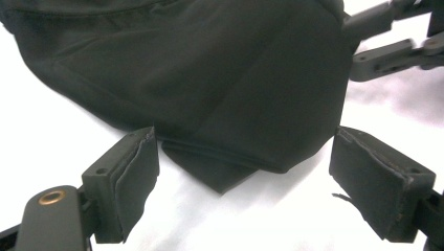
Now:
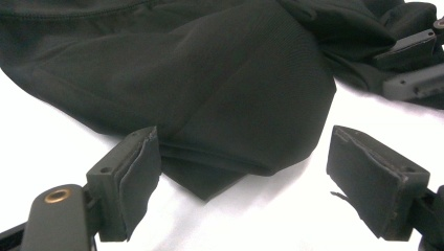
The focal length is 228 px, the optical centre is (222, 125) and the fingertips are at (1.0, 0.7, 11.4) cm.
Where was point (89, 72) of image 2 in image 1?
[108, 68]
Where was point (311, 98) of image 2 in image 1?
[323, 97]
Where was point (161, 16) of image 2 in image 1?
[175, 13]
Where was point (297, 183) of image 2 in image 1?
[308, 179]
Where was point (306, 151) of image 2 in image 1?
[315, 148]
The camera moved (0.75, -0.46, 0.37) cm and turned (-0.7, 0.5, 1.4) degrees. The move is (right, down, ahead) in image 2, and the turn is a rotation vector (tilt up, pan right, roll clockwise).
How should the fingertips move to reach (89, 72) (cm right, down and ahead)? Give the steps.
Match in image 1: (108, 68)
Lens distortion: small
Without the rotation = (108, 68) rotated by (0.7, -0.5, -1.4) degrees = (104, 68)
Parallax in x = 104 - 89 = 15 px
Pixels from centre = 104 - 222 = -118 px
Depth = (focal length · move right - pixels from centre · move ahead) / parallax = (228 · 0.75 - (-118) · 0.37) / 15 = (171 - (-43.66)) / 15 = 214.66 / 15 = 14.3 cm
Right of the camera = (x - centre x) · depth / focal length = (89 - 222) · 14.3 / 228 = -8.3 cm
Down from the camera = (y - centre y) · depth / focal length = (72 - 125) · 14.3 / 228 = -3.3 cm
Offset = (right, down, depth) - fingertips = (-8.3, -3.3, 14.3) - (1.0, 0.7, 11.4) = (-9.3, -4.0, 2.9) cm
Would the fingertips close on that exact spot? no
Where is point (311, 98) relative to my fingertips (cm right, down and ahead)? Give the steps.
Match in image 1: (323, 97)
Lens distortion: small
Without the rotation = (323, 97) rotated by (0.7, -0.5, -1.4) degrees = (320, 92)
Parallax in x = 320 - 311 = 9 px, too small to triangulate
Depth by eye ≈ 13.3 cm
Right of the camera = (x - centre x) · depth / focal length = (311 - 222) · 13.3 / 228 = 5.2 cm
Down from the camera = (y - centre y) · depth / focal length = (98 - 125) · 13.3 / 228 = -1.6 cm
Offset = (right, down, depth) - fingertips = (5.2, -1.6, 13.3) - (1.0, 0.7, 11.4) = (4.2, -2.3, 1.9) cm
Would the fingertips close on that exact spot? no
